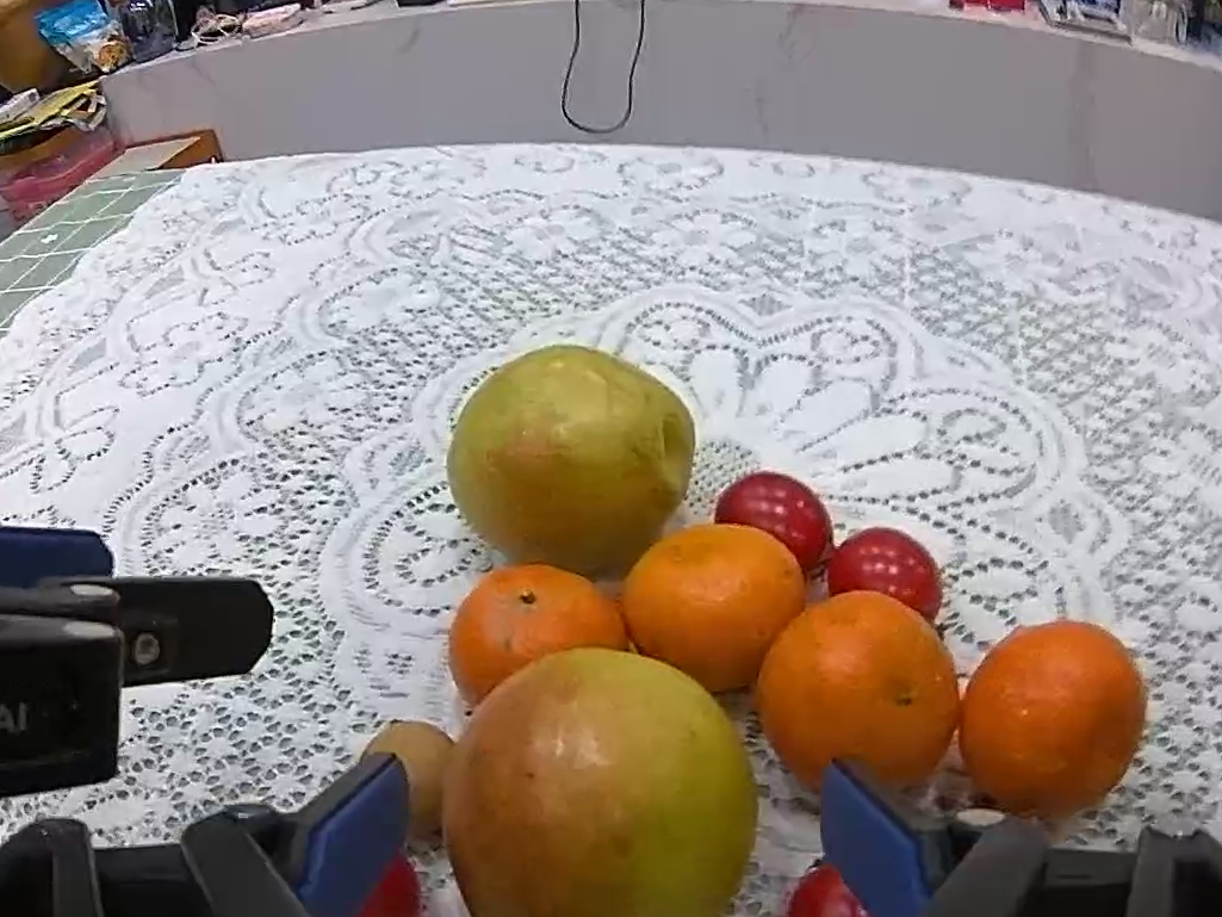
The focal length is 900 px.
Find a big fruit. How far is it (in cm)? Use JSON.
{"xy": [600, 791], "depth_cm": 15.4}
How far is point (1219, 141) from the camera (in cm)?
113.5
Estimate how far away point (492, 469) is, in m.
0.235
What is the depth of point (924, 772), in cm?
19.0
